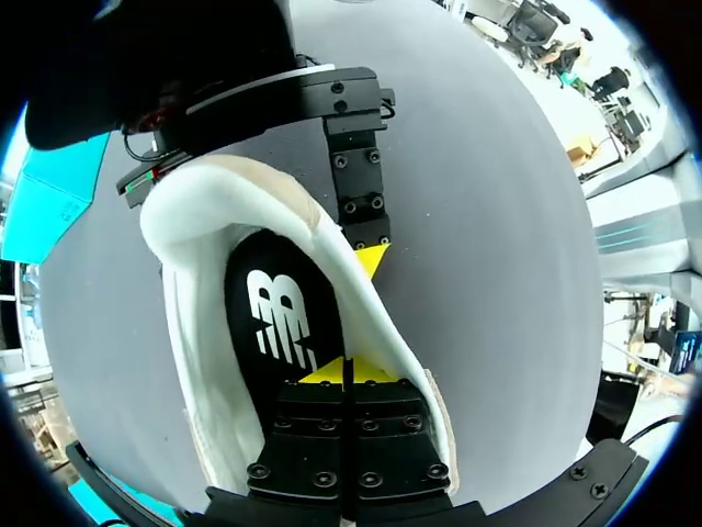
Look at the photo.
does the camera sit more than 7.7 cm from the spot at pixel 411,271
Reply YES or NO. YES
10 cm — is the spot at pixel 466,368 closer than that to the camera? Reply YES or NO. NO
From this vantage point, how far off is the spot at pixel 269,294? approx. 11.2 cm
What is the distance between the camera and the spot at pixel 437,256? approx. 16.4 cm
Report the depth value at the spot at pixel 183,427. approx. 13.4 cm
